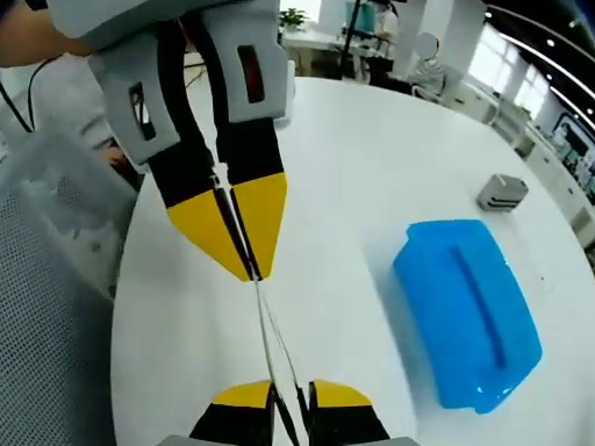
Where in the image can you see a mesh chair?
[13, 313]

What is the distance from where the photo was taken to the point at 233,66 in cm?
7.5

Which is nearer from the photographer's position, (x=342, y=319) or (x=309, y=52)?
(x=342, y=319)

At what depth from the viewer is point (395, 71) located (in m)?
1.79

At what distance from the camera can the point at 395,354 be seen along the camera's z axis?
0.553 ft

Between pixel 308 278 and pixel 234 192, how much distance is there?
0.14 m

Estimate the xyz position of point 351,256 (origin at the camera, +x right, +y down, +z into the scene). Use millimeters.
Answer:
(51, 31, 228)

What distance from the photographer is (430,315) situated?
169 mm

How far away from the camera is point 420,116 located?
21.78 inches

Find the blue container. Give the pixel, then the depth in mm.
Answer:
(470, 313), 199 mm

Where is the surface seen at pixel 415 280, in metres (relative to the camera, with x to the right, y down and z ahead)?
(0.102, 0.046, 0.190)

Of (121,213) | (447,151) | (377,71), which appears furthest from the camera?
(377,71)

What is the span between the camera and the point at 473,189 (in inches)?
14.20

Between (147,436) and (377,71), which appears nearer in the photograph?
(147,436)

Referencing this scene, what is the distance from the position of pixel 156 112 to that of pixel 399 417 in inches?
9.46

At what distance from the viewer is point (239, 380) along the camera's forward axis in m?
0.14

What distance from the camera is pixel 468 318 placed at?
0.639 feet

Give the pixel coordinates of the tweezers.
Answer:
[286, 414]

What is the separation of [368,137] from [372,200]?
0.559 ft

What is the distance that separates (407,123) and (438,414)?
21.32 inches
